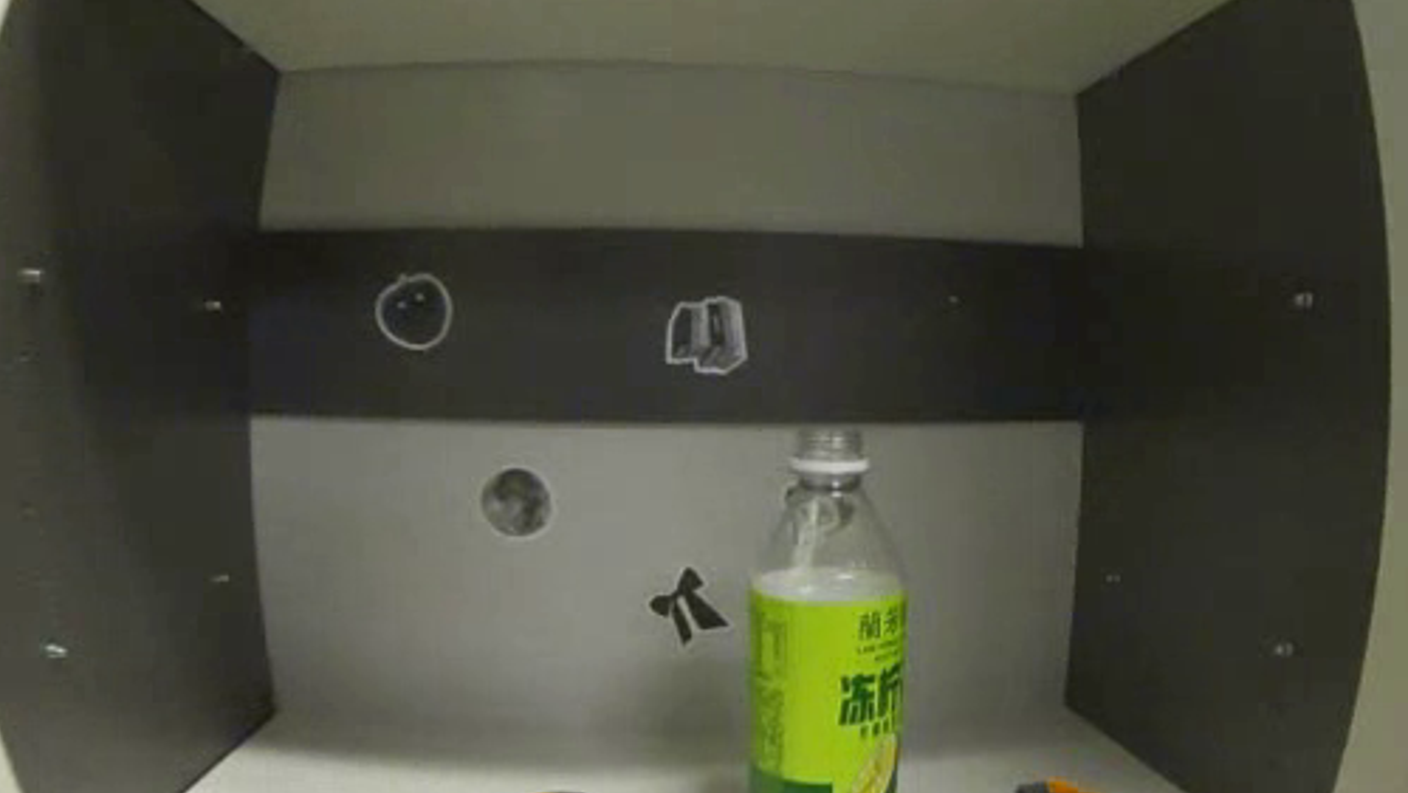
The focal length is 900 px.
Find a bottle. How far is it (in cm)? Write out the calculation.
Position in the image: (825, 636)
Edge pixels: (749, 657), (904, 657)
Apparent span = 904 − 749 = 155 px
True span ≈ 6.0 cm
Distance from the camera = focal length × true span / apparent span = 900 × 6.0 / 155 = 34.8 cm
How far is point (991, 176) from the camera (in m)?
0.541
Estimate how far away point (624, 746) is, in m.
0.482
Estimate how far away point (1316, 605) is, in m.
0.309
